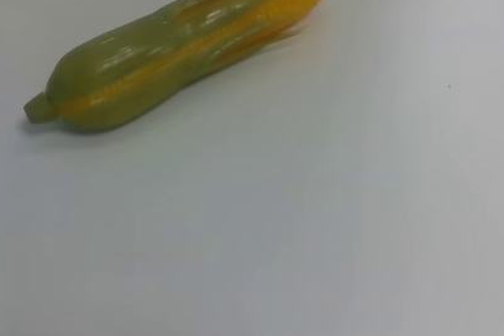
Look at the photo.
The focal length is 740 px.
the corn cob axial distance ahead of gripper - 0.314 m
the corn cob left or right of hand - Left
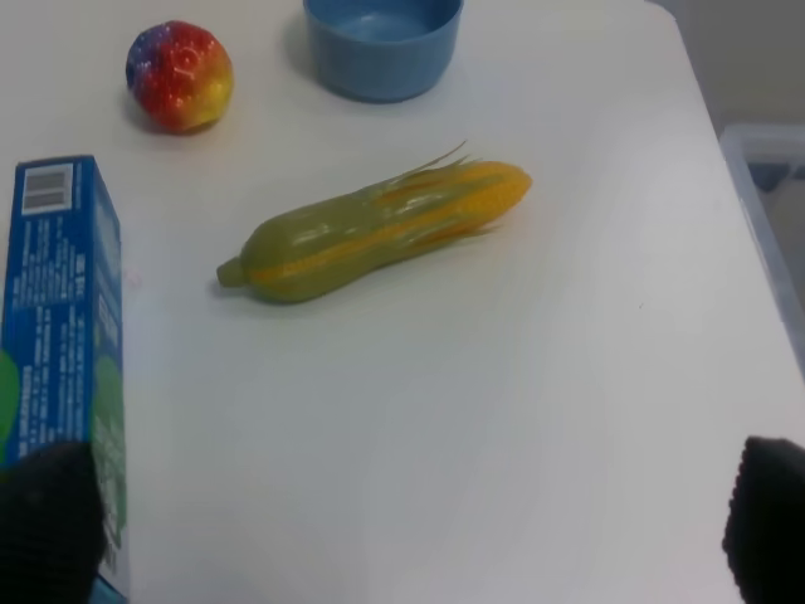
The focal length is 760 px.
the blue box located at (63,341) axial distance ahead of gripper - 0.221 m
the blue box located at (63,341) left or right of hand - Left
